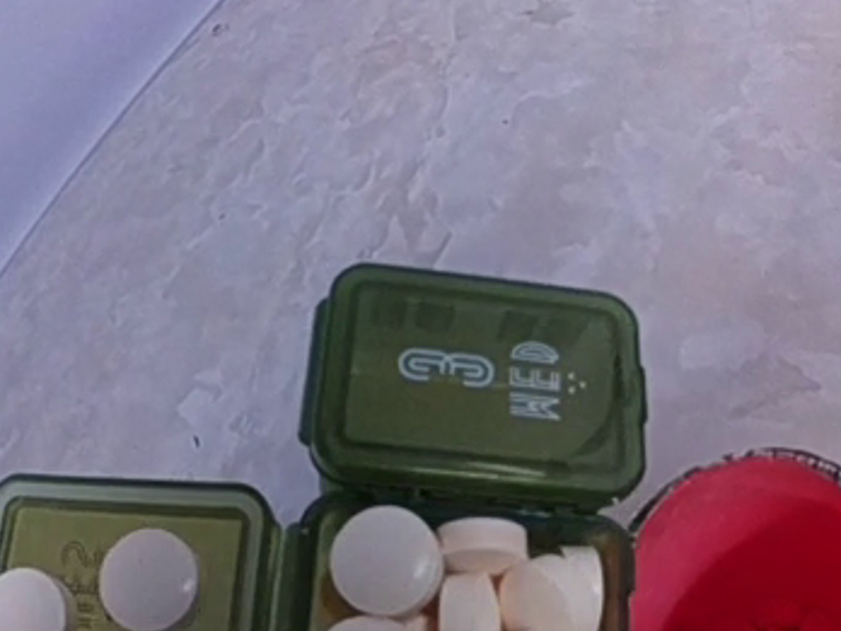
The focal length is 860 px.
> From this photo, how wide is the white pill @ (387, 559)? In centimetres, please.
I'd put it at 1.2 cm.
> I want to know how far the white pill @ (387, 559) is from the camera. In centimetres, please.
Estimated at 9.2 cm.
